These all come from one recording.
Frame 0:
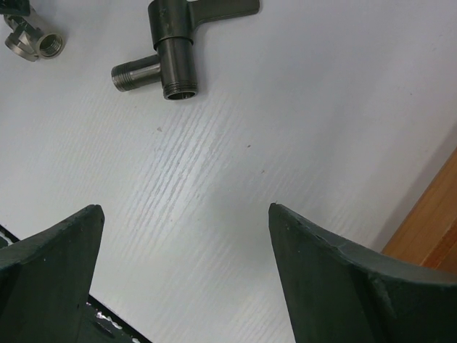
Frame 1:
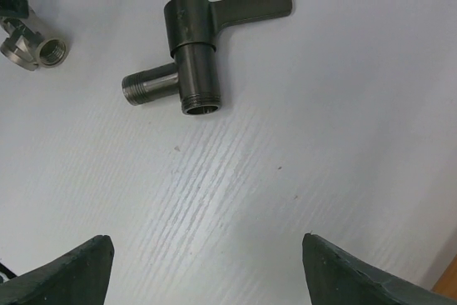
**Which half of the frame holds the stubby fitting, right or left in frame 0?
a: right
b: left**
b

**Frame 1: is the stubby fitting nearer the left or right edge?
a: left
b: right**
a

